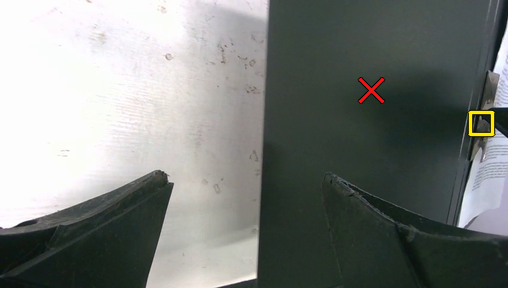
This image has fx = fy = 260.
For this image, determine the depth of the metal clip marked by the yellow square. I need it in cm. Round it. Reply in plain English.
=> It's about 28 cm away.
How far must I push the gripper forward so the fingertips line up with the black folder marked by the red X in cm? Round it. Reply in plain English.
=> That'd be 8 cm.
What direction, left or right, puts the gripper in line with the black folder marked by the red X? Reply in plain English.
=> That's right.
